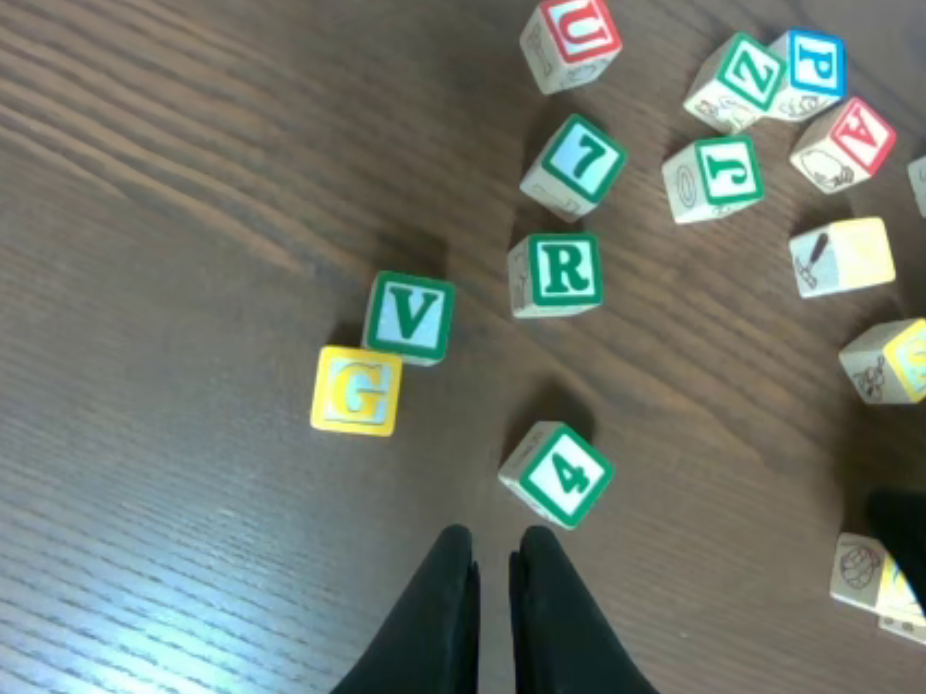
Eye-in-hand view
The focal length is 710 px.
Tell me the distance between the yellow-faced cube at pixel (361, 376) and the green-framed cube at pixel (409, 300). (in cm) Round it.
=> about 3 centimeters
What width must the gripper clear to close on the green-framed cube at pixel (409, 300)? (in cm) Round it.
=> about 3 centimeters
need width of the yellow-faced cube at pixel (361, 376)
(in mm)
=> about 29 millimeters
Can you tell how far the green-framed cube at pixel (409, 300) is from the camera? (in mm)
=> about 269 millimeters
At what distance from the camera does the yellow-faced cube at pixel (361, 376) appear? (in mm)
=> about 261 millimeters
